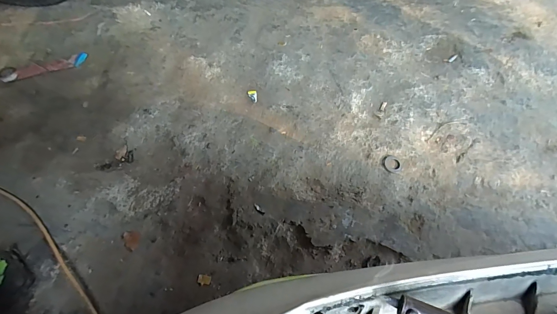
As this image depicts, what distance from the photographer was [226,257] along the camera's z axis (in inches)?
26.09

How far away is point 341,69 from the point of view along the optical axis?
3.028ft

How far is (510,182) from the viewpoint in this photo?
698 millimetres

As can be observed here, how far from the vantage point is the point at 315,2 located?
3.571 feet

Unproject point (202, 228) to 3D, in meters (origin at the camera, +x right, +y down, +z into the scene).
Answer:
(-0.168, 0.157, 0.689)

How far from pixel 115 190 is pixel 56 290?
23.1 centimetres

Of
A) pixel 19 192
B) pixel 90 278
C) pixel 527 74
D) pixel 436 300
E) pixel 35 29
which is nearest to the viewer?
pixel 436 300

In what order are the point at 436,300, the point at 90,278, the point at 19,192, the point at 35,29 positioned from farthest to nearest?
the point at 35,29 > the point at 19,192 > the point at 90,278 > the point at 436,300

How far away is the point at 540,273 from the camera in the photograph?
19.1 cm

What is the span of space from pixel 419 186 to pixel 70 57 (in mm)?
1093

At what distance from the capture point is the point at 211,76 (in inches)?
37.52

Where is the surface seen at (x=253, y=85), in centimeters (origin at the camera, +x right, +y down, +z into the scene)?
(-7.6, -21.5, 93.6)

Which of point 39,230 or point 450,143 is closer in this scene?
point 39,230

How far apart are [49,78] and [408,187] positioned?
1077 millimetres

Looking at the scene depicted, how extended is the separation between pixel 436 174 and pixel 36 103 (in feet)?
3.640

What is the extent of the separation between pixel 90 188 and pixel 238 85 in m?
0.479

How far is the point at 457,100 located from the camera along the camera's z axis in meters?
0.838

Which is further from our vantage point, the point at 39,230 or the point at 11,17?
the point at 11,17

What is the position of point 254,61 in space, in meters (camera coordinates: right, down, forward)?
(-0.077, -0.301, 0.978)

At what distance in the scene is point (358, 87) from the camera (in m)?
0.885

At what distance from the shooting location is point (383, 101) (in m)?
0.859

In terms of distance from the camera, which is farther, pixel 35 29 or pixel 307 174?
pixel 35 29

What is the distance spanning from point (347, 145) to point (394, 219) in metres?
0.215
